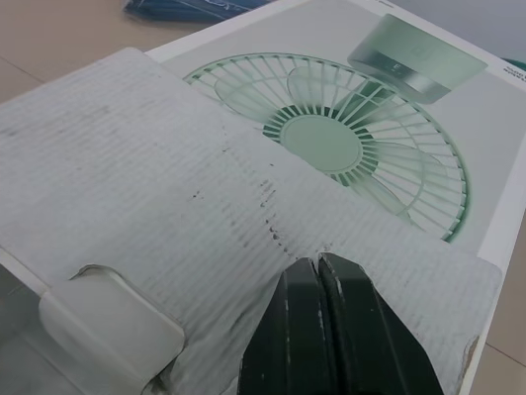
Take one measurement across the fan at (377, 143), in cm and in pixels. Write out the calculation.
Actual size ≈ 10.5 cm
Opposite edges: (242, 55), (465, 200)
Size in pixels = √((465 − 242)² + (200 − 55)²) = 266 px
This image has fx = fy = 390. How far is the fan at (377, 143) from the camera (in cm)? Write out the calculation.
Depth = focal length × actual size ÷ size in pixels = 390 × 10.5 ÷ 266 = 15.4 cm
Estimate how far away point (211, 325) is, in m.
0.089
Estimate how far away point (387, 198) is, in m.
0.127
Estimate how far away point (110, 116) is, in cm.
12.2
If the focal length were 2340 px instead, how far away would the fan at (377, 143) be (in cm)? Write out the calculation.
Depth = focal length × actual size ÷ size in pixels = 2340 × 10.5 ÷ 266 = 92.4 cm
